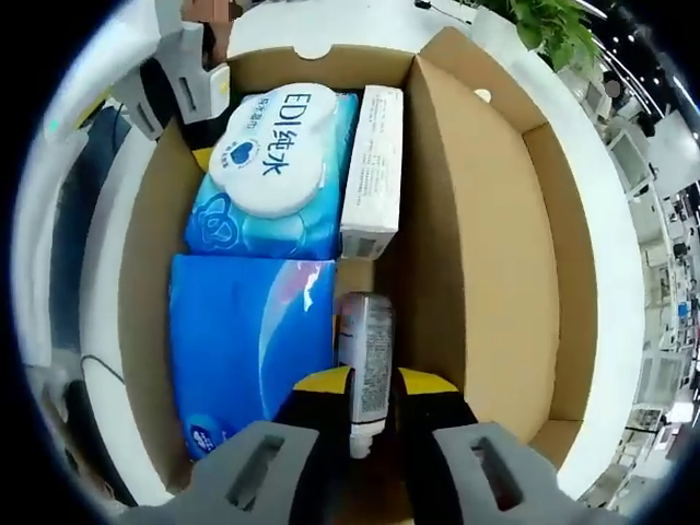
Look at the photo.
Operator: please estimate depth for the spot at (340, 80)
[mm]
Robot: 133
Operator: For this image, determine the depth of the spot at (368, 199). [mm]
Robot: 109
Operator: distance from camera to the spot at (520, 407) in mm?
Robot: 101
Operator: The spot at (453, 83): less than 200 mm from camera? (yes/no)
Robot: Yes.
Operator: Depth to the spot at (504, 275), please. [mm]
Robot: 99
